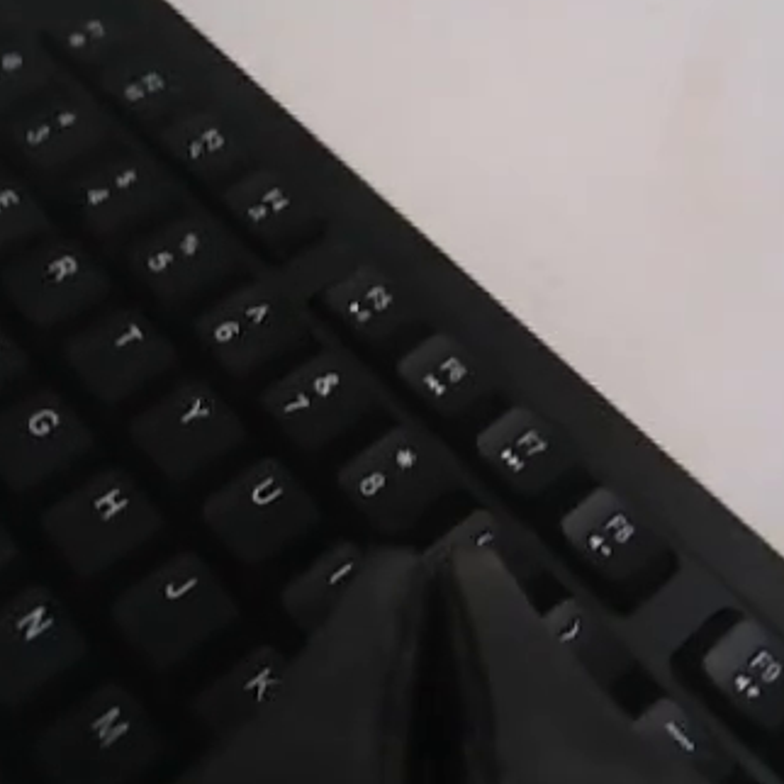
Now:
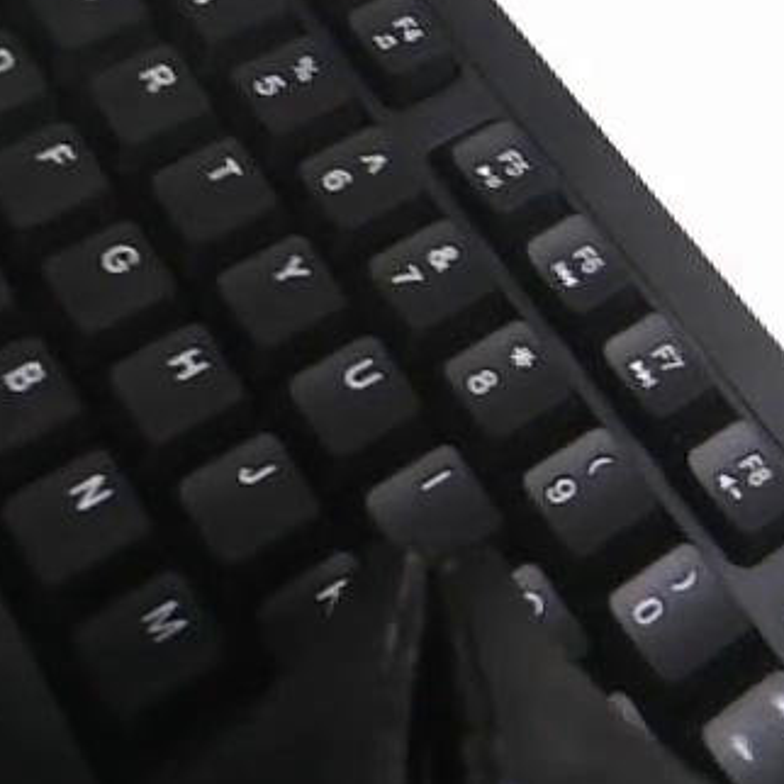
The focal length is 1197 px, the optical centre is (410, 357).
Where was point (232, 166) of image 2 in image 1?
[135, 332]
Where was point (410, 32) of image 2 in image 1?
[277, 202]
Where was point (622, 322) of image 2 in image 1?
[488, 418]
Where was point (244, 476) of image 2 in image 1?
[170, 591]
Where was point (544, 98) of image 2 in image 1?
[402, 241]
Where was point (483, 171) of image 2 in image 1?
[354, 308]
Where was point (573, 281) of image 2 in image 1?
[442, 389]
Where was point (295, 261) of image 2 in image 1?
[197, 403]
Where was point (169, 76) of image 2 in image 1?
[72, 265]
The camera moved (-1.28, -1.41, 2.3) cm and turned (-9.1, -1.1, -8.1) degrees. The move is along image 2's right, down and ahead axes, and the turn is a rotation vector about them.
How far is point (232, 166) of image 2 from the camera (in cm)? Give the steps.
In image 1: (135, 332)
Lens distortion: small
With the camera's turn undone = (135, 332) rotated by (9.1, 1.1, 8.1) degrees = (174, 103)
Shift in y = 103 − 166 = -63 px
Pixels from centre = 103 − 357 = -254 px
Depth = (focal length × move down − pixels from centre × move ahead) / shift = (1197 × (-1.41) − (-254) × 2.3) / (-63) = (-1687.77 − (-584.2)) / (-63) = -1103.57 / (-63) = 17.5 cm
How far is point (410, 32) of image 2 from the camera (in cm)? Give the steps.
In image 1: (277, 202)
Lens distortion: small
With the camera's turn undone = (277, 202) rotated by (9.1, 1.1, 8.1) degrees = (334, -12)
Shift in x = 334 − 410 = -76 px
Pixels from centre = 334 − 410 = -76 px
Depth = (focal length × move right − pixels from centre × move ahead) / shift = (1197 × (-1.28) − (-76) × 2.3) / (-76) = (-1532.16 − (-174.8)) / (-76) = -1357.36 / (-76) = 17.9 cm
